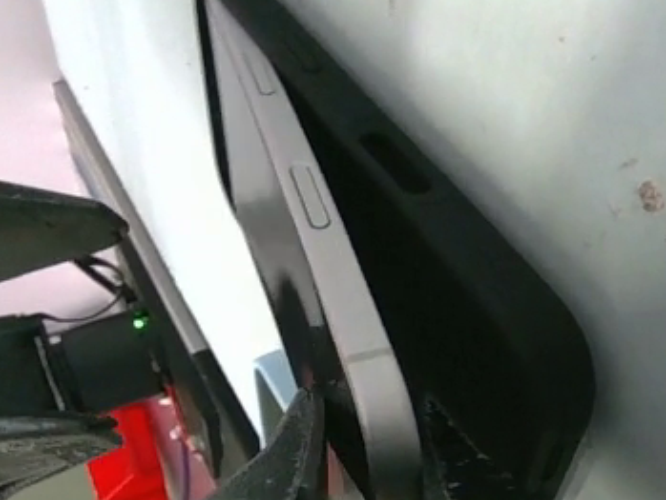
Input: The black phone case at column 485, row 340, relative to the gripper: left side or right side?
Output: right
